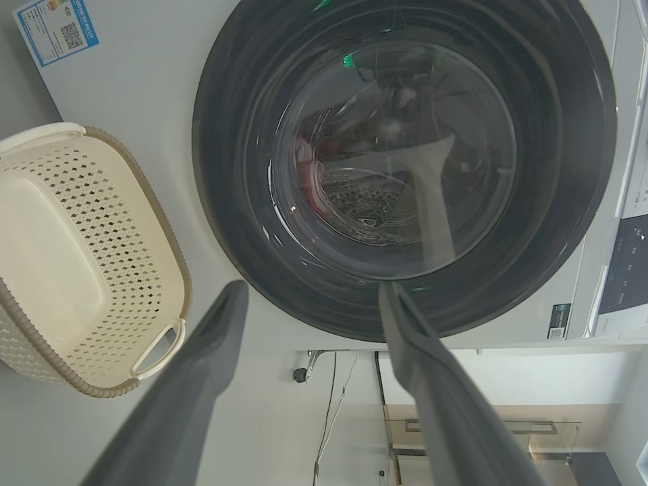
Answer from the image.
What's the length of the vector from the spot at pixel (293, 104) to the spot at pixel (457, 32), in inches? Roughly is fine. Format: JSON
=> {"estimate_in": 7}
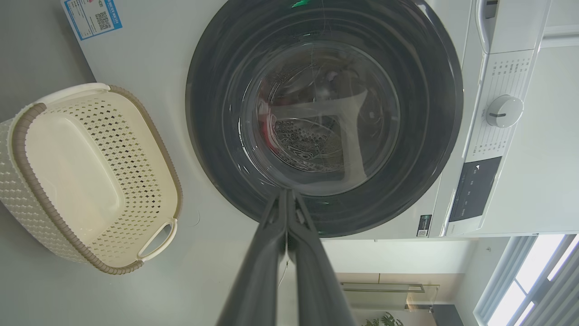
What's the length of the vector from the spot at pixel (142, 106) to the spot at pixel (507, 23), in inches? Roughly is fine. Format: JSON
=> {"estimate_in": 23}
